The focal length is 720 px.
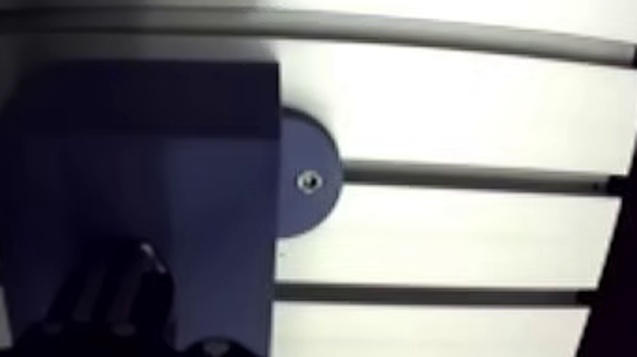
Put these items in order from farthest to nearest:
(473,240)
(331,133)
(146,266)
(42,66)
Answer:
1. (473,240)
2. (331,133)
3. (42,66)
4. (146,266)

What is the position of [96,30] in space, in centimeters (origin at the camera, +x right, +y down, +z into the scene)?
(-7.2, -4.9, 22.3)

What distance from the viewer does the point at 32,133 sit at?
0.539ft

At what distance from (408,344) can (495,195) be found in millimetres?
71

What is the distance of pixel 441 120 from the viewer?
0.791 ft

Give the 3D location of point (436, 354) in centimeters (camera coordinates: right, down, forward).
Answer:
(4.8, 7.1, 28.3)

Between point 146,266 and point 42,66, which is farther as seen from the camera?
point 42,66

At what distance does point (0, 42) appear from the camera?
221 millimetres

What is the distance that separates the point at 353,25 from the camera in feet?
0.76

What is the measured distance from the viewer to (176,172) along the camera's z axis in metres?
0.17

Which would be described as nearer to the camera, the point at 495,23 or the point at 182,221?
the point at 182,221

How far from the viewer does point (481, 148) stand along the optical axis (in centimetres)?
24.6

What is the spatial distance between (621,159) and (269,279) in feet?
0.48

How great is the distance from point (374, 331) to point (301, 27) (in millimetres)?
121

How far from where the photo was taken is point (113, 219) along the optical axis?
0.17m

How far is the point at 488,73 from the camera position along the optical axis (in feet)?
0.77

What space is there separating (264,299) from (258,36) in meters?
0.09

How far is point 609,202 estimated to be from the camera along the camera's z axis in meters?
0.26

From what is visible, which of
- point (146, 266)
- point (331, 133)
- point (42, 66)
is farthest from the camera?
point (331, 133)

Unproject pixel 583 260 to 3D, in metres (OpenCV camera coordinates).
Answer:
(0.105, 0.031, 0.268)

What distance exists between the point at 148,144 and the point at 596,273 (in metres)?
0.19

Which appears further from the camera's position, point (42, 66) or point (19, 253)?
point (42, 66)
